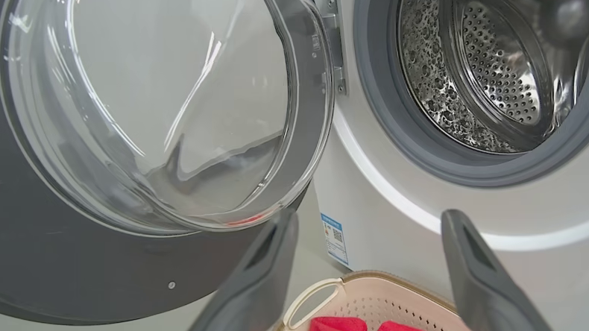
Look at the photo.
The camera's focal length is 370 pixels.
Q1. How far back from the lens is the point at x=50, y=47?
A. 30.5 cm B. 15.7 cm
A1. A

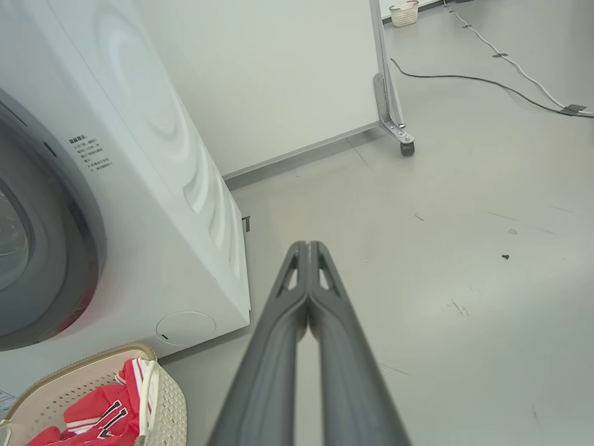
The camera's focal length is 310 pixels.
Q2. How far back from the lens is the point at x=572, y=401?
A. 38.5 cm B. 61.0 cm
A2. A

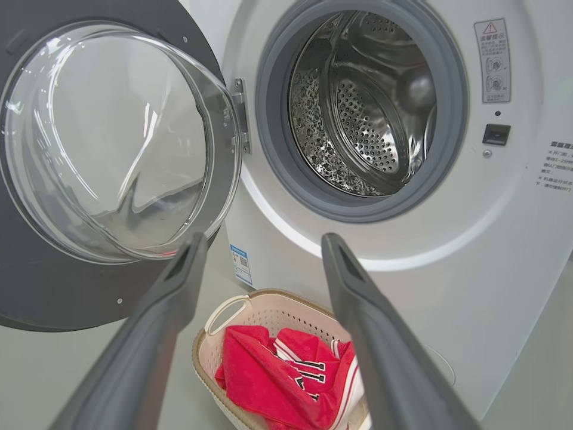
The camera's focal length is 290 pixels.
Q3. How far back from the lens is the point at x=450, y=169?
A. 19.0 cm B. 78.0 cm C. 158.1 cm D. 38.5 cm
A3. D

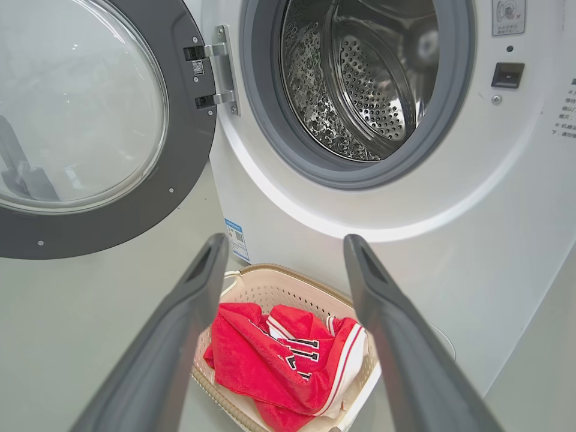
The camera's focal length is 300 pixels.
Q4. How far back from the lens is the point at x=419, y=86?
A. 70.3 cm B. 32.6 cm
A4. A

